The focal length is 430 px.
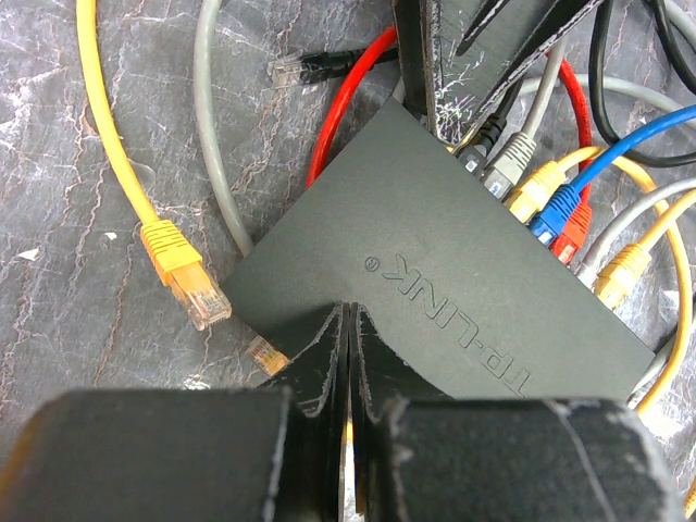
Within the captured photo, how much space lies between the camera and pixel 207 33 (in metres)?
0.154

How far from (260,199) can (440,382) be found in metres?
0.105

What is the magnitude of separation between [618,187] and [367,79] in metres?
0.150

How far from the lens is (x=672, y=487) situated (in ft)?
0.099

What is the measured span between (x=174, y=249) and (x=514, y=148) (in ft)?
0.467

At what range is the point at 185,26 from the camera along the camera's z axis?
17.4 centimetres

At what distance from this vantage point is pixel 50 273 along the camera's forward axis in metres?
0.162

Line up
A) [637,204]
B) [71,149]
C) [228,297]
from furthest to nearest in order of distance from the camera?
[637,204], [71,149], [228,297]

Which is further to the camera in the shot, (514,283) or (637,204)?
(637,204)

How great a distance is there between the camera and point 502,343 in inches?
6.63

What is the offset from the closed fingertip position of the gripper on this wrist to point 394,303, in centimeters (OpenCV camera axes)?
(1.6, -0.3, 0.9)

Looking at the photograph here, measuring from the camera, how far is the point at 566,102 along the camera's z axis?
0.727 feet

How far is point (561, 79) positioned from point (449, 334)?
144 millimetres

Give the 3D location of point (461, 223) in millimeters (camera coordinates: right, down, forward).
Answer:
(42, -15, 166)

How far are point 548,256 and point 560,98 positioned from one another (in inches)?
3.89

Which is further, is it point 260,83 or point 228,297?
point 260,83

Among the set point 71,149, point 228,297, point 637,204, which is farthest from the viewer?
point 637,204

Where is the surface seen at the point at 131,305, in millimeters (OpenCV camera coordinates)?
(-89, 17, 169)

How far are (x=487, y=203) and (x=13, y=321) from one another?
0.613ft

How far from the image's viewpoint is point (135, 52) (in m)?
0.169

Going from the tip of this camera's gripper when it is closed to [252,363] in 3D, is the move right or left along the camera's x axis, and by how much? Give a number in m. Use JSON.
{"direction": "left", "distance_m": 0.042}

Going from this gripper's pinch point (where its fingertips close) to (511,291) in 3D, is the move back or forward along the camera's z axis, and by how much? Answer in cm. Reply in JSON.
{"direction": "forward", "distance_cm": 2.1}

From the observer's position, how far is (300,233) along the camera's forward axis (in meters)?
0.150

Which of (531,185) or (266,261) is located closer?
(266,261)

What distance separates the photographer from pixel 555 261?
0.176m

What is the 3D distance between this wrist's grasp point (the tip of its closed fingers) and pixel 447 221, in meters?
0.053

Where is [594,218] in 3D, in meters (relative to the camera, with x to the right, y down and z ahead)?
(0.129, -0.024, 0.228)
